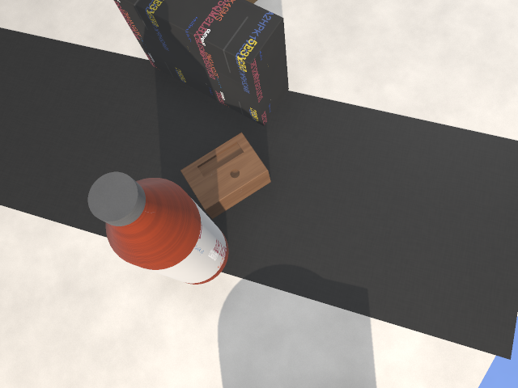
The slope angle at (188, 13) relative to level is 0 degrees.
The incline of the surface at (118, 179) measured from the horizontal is 0 degrees.
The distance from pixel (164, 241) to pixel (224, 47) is 18.1 cm.
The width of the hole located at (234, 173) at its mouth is 0.9 cm.
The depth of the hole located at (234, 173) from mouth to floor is 0.3 cm.
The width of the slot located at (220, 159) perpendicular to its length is 1.4 cm.
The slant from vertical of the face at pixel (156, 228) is 25 degrees.
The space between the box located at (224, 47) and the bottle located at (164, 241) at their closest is 12.2 cm.
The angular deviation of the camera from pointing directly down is 18 degrees.
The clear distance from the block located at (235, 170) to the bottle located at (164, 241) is 0.5 cm.
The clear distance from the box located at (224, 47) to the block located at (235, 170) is 2.9 cm.
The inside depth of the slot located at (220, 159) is 0.4 cm.
